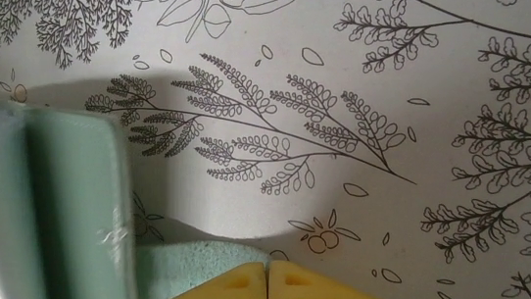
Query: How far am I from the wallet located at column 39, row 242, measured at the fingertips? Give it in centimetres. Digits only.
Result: 7.3
